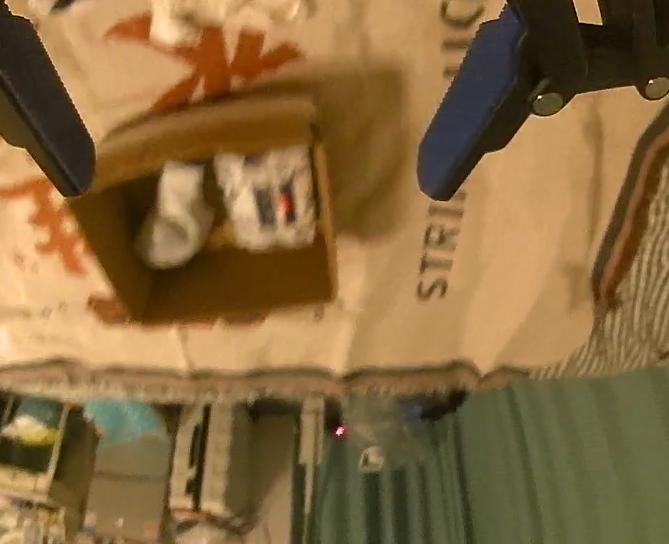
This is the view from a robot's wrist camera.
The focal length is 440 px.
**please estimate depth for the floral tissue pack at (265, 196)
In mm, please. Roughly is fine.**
about 390 mm

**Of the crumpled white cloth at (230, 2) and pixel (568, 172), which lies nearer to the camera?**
the crumpled white cloth at (230, 2)

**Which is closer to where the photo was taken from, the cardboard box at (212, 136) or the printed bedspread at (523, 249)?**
the cardboard box

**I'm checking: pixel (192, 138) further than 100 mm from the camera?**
yes

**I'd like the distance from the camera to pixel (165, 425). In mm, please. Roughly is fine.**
about 1689 mm

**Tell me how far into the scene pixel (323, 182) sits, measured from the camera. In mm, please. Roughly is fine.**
about 336 mm

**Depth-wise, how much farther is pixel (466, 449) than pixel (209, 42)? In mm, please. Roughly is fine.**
about 1706 mm

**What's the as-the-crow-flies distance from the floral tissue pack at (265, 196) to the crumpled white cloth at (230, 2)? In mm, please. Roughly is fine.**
about 178 mm

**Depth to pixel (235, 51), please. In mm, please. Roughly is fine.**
about 348 mm

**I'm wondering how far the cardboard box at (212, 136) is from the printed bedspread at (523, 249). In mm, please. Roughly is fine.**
about 366 mm

